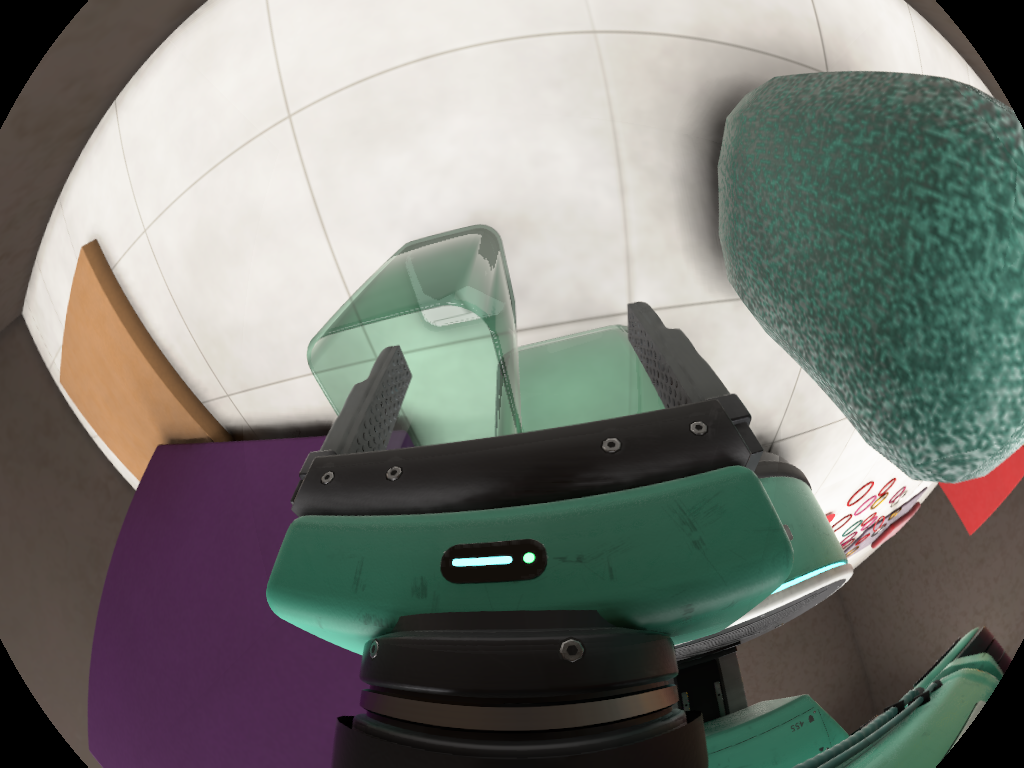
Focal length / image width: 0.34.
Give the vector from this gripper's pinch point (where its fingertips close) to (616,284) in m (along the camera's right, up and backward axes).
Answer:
(0.102, 0.077, -0.154)

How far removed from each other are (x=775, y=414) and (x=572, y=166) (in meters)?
0.469

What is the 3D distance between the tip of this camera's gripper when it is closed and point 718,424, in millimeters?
110

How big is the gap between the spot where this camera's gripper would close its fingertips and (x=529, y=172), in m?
0.184

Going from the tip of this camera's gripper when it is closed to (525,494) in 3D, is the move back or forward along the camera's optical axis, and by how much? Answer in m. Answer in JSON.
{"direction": "back", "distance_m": 0.098}

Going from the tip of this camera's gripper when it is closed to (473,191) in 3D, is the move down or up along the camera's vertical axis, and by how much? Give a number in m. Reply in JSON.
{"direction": "up", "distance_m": 0.145}

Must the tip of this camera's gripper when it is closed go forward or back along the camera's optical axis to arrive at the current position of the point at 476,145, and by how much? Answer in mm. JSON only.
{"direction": "forward", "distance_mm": 76}

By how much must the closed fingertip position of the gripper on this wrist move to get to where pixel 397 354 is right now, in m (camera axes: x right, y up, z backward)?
(-0.056, -0.007, 0.003)

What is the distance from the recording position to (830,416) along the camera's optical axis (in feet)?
1.455

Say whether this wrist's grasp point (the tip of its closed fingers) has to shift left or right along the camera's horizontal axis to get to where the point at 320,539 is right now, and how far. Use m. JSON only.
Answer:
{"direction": "left", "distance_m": 0.043}

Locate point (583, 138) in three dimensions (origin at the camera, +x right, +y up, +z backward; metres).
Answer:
(0.060, 0.207, -0.235)

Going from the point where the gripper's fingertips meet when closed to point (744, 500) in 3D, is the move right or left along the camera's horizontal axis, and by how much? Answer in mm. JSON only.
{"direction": "right", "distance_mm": 42}

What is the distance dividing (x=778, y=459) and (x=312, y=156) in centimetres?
72.0

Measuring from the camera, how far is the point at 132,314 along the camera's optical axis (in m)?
0.288

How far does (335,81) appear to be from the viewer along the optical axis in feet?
0.620

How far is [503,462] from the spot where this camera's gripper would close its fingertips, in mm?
97

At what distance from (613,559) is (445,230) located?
11.72 inches

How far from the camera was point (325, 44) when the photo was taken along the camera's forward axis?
0.535ft

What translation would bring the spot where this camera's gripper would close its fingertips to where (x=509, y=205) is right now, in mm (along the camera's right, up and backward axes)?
(-3, 134, -109)

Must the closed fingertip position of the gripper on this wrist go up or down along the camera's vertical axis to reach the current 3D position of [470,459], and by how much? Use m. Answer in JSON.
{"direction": "down", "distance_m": 0.038}
